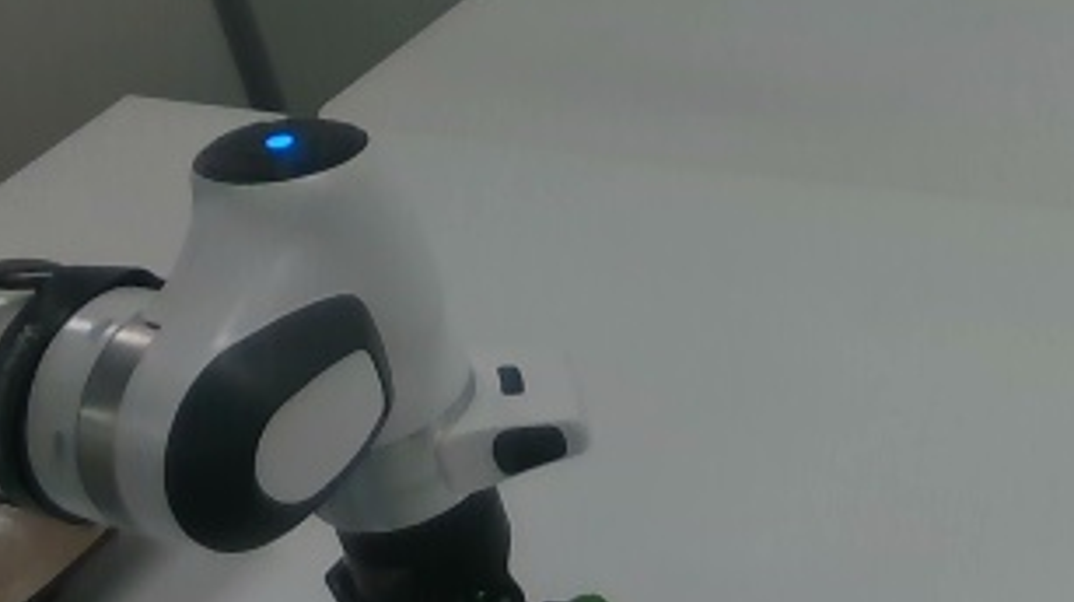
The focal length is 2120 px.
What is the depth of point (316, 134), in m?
0.857
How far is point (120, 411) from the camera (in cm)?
79.8
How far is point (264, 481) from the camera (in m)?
0.808
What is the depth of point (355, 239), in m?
0.850
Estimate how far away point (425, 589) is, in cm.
95.4
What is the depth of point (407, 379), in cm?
89.4
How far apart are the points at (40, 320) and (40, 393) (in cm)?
3.4
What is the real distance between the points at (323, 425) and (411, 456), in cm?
8.3
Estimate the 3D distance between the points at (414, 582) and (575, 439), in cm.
9.9
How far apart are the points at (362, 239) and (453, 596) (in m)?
0.193
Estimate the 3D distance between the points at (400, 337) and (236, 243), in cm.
8.6
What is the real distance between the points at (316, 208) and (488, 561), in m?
0.209
